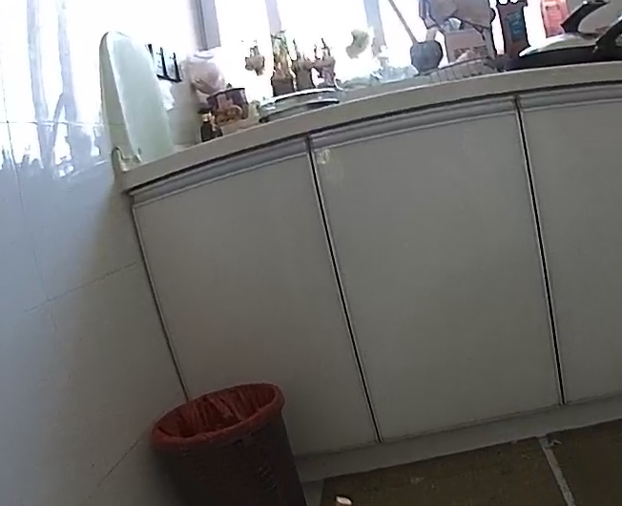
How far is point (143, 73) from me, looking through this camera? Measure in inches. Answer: 53.9
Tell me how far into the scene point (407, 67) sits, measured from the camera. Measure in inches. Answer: 66.6
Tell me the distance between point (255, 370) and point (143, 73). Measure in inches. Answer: 30.1
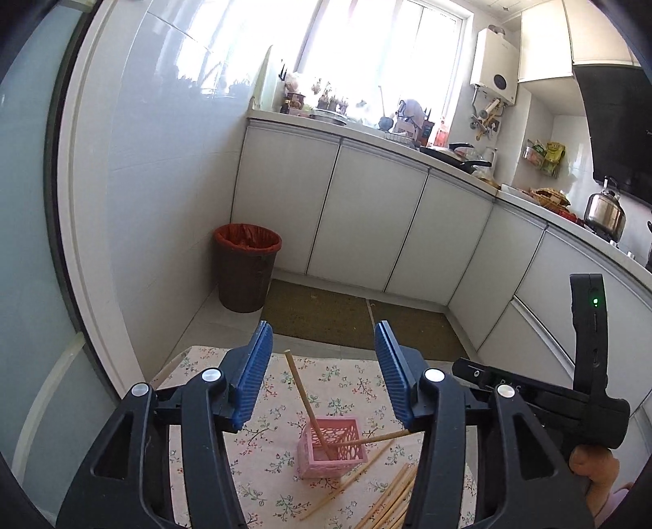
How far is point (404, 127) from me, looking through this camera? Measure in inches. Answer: 52.5
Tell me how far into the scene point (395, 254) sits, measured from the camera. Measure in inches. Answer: 45.9
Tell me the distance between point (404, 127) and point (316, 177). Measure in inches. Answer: 31.0
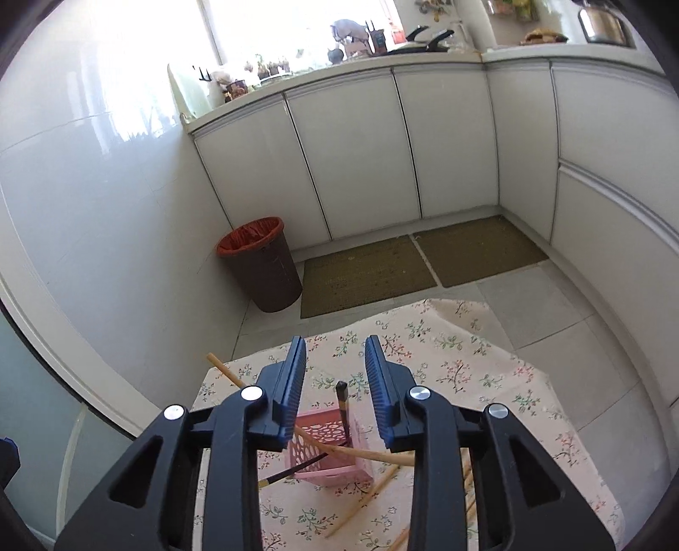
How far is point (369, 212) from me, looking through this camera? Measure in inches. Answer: 41.8
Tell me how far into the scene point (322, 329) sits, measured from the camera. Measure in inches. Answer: 33.8
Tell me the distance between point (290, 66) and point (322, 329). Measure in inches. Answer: 56.0
